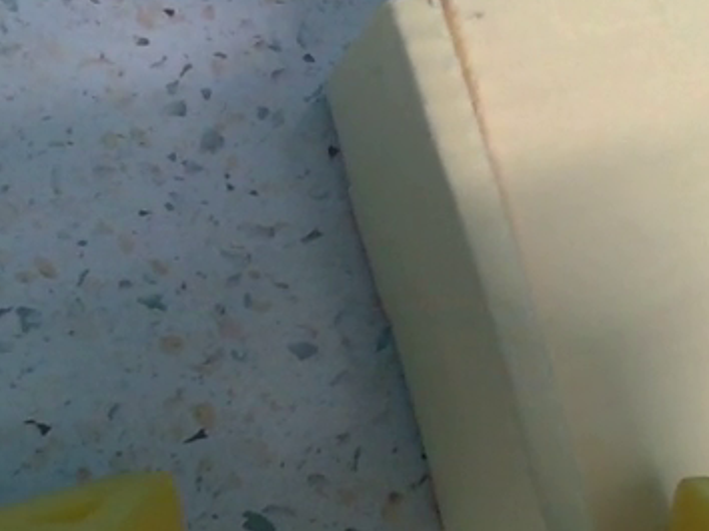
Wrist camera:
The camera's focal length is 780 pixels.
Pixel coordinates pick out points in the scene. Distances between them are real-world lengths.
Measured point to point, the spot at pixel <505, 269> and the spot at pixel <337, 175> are 4 cm apart.
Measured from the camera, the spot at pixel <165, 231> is 12 cm away.
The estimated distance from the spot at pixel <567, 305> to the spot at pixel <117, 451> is 7 cm.
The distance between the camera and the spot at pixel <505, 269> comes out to 9 cm.
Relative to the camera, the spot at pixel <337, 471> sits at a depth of 12 cm.
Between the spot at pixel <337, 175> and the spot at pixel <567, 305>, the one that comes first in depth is the spot at pixel <567, 305>.
